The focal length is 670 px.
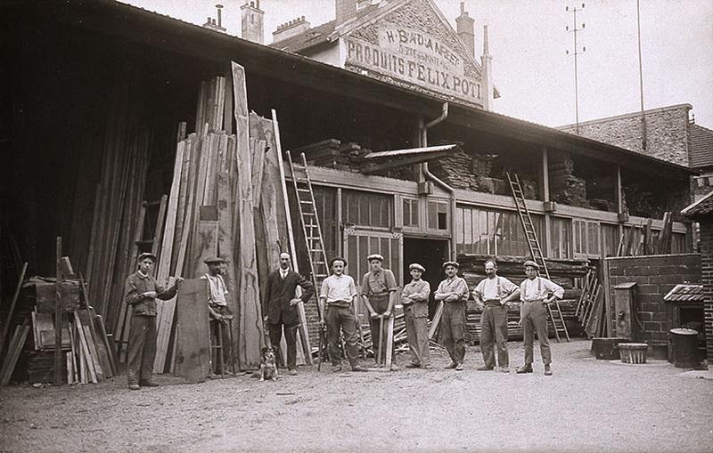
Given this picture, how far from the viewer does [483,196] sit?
17.0 m

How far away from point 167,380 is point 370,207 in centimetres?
640

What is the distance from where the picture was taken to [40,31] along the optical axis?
10.6m

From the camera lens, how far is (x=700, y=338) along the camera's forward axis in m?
12.2

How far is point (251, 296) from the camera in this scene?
10508mm

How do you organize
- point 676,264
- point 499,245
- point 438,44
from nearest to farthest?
1. point 676,264
2. point 499,245
3. point 438,44

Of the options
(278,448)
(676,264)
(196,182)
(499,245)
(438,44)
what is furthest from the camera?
(438,44)

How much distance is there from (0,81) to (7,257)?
10.7ft

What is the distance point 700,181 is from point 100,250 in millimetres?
23444

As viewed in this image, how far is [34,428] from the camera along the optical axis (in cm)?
636

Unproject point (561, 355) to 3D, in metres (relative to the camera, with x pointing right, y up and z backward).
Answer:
(4.11, -2.59, -13.38)

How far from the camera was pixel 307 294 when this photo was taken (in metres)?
10.2

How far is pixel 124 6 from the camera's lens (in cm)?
983

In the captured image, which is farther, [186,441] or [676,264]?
[676,264]

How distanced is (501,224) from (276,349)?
8.93 metres

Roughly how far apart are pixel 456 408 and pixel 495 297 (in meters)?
3.95

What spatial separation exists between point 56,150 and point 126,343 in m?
5.02

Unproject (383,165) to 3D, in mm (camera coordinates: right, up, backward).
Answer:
(579, 1309, -14234)

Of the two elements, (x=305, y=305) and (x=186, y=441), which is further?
(x=305, y=305)

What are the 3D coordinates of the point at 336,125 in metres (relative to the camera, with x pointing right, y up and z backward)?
(-0.49, 2.47, -16.38)

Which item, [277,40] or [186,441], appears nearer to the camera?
[186,441]

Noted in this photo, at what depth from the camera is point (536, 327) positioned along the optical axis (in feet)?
34.3

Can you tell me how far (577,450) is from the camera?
207 inches
